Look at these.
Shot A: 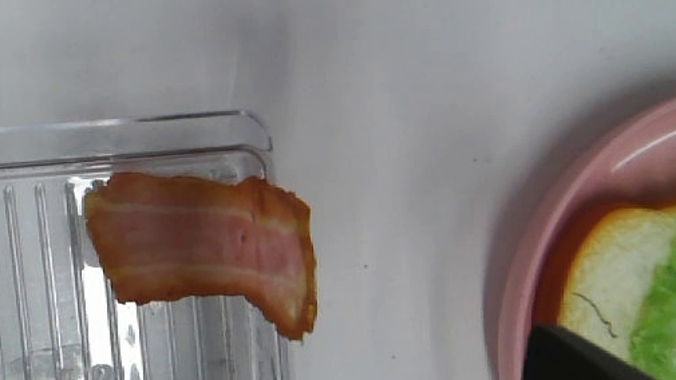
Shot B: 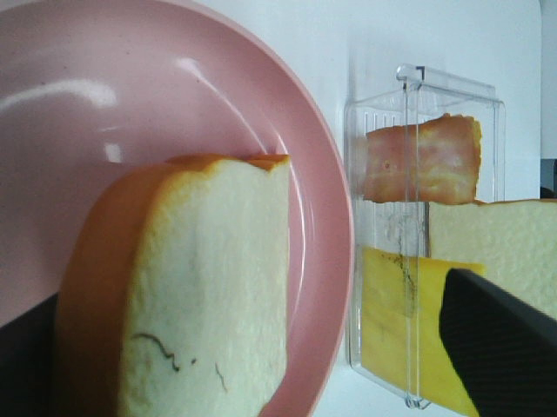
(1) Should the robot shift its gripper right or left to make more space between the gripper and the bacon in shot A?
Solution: Right.
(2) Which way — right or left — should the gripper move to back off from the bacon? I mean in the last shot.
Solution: Left.
